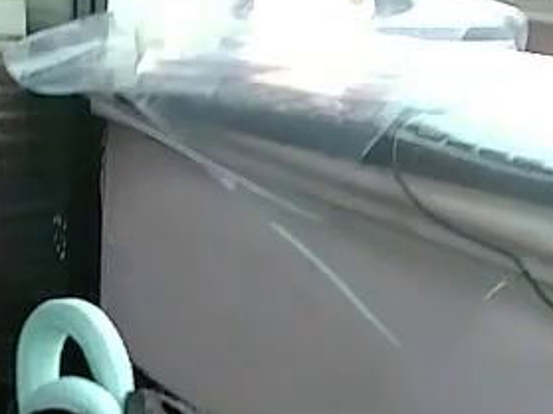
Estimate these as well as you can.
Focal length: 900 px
Input: Say the depth of the spot at (92, 86). [cm] No need to be exact.
Output: The distance from the camera to the spot at (92, 86) is 62 cm.
Input: Please tell me whether the spot at (450, 319) or the spot at (268, 264) is farther from the camera.
Output: Between the spot at (450, 319) and the spot at (268, 264), the one lying at greater depth is the spot at (268, 264).
Input: The spot at (450, 319) is how far from the spot at (161, 62)? [cm] No need to be exact.
Output: In the real scene, the spot at (161, 62) and the spot at (450, 319) are separated by 26 cm, point to point.
Input: How far off is the spot at (161, 62) from whoever took this picture? [cm] No need to be exact.
Output: The z-distance from the camera to the spot at (161, 62) is 62 cm.
Input: Check whether the distance from the camera to the spot at (62, 40) is below 46 cm. Reply YES or NO.
Output: NO
Input: Is the separation between the spot at (292, 207) and the camera under 44 cm? Reply YES or NO.
Output: NO
